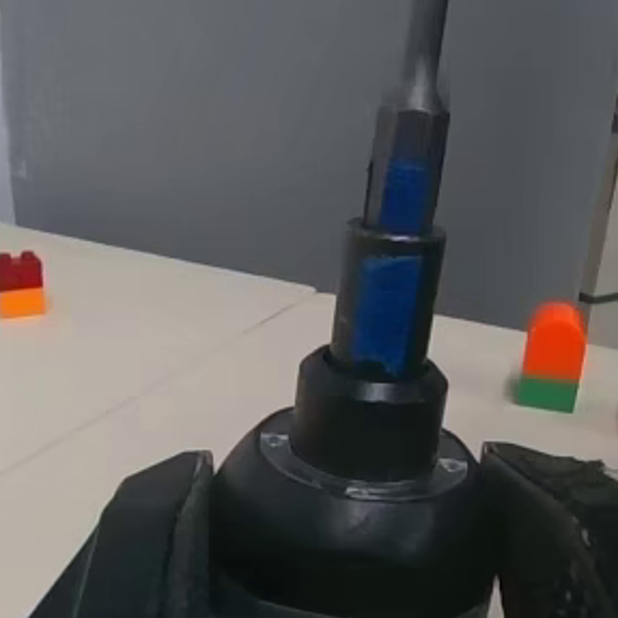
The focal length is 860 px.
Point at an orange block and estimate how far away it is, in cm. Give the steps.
Position in the image: (558, 341)
Endpoints: (529, 336), (586, 346)
Size in pixels = sqrt((586 - 529)^2 + (346 - 336)^2) = 58 px
Physical size ≈ 3.1 cm
Distance from the camera = focal length * physical size / size in pixels = 860 * 3.1 / 58 = 46.0 cm
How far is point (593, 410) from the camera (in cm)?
47.7
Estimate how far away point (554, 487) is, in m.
0.083
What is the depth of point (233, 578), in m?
0.092
